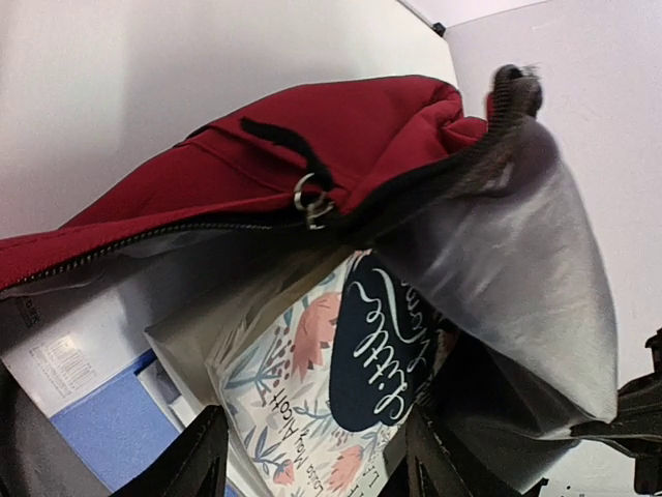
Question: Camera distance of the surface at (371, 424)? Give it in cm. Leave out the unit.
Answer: 16

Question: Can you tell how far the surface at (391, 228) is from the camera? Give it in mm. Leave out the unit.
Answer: 82

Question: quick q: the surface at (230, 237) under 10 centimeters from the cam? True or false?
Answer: False

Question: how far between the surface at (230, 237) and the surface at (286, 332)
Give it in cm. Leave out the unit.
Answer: 9

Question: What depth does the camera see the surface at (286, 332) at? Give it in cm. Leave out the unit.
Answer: 11

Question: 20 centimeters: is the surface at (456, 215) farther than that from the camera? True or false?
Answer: False

